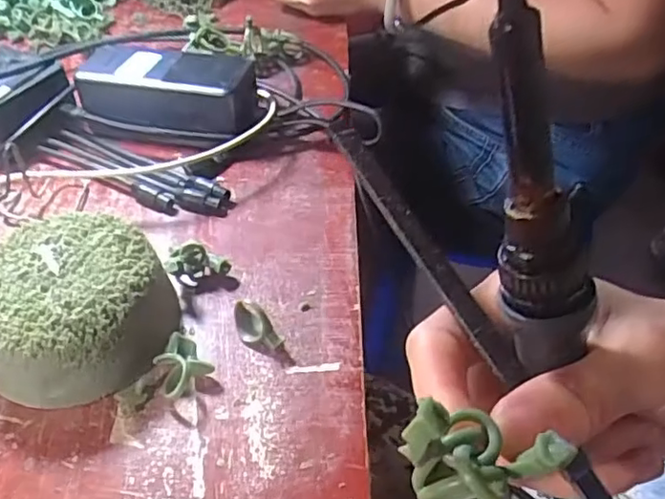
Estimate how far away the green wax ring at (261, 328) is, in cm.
31.9
